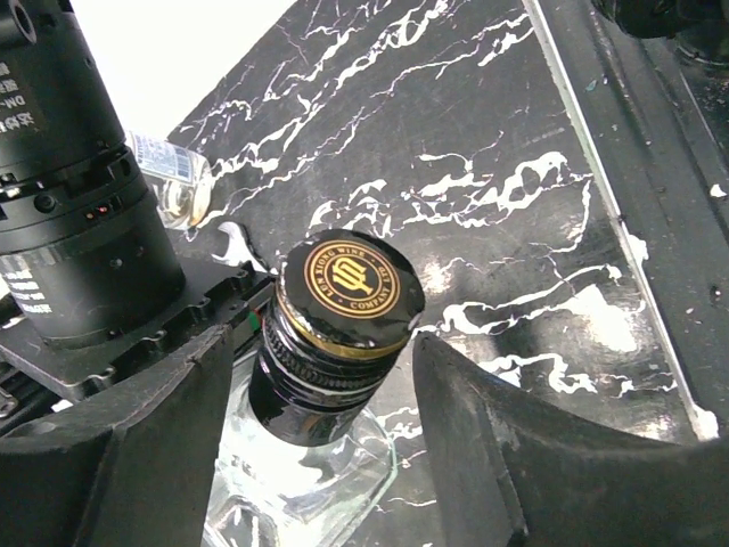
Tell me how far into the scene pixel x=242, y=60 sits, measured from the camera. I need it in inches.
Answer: 20 in or so.
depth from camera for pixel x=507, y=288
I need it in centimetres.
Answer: It's 30 cm away.
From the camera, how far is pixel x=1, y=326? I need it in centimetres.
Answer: Close to 19 cm.
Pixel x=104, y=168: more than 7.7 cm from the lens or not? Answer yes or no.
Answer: Yes.
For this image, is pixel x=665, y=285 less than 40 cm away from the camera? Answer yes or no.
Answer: Yes.
